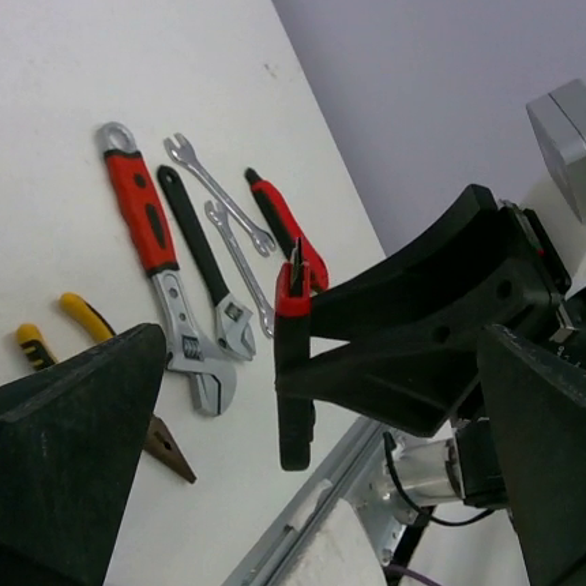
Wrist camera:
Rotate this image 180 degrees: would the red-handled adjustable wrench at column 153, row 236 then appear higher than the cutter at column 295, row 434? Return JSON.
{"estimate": "no"}
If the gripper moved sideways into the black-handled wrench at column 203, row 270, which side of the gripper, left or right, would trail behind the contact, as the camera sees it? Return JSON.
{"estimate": "right"}
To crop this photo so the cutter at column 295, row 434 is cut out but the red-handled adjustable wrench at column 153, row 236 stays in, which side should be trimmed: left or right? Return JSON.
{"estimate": "right"}
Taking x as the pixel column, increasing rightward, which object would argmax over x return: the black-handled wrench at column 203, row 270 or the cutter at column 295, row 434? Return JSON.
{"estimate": "the cutter"}
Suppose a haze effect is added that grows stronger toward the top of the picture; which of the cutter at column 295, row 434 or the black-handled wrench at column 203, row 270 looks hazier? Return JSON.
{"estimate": "the black-handled wrench"}
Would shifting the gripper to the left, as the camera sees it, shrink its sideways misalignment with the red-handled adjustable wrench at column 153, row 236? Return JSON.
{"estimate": "yes"}
